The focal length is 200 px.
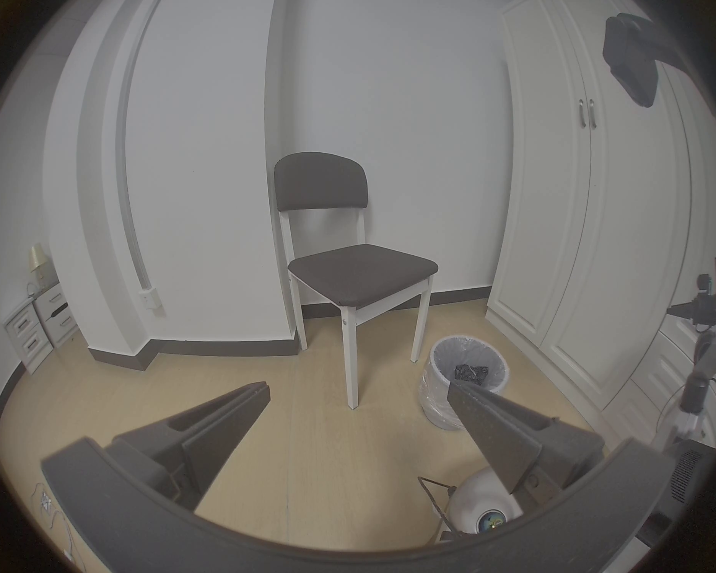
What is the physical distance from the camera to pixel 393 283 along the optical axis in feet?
1.60

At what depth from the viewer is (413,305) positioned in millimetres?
1191

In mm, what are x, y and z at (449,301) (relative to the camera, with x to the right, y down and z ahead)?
(596, 100, 1223)

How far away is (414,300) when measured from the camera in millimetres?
1176

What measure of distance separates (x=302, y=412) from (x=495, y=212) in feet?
4.62

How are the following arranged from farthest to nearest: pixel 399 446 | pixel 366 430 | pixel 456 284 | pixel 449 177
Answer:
1. pixel 456 284
2. pixel 449 177
3. pixel 366 430
4. pixel 399 446

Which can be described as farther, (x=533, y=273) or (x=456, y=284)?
(x=456, y=284)

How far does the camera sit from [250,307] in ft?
2.34

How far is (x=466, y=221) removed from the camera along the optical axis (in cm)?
100.9

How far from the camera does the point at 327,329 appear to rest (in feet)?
3.31

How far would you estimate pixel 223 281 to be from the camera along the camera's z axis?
65.5cm

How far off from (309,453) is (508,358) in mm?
913

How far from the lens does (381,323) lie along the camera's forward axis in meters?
1.06

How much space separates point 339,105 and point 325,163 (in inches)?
13.96

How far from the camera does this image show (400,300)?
556 millimetres

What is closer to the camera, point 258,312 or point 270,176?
point 270,176

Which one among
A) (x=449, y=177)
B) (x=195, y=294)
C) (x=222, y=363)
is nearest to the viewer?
(x=195, y=294)

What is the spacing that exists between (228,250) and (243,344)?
41.3 centimetres

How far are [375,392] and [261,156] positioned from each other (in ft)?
2.90

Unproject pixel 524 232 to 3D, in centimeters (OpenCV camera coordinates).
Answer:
(76.1, -24.5, 71.9)

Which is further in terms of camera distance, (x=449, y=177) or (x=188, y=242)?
(x=449, y=177)

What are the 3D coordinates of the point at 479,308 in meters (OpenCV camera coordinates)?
(0.793, 0.142, 1.163)

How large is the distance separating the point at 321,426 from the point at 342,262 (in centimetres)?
53.6
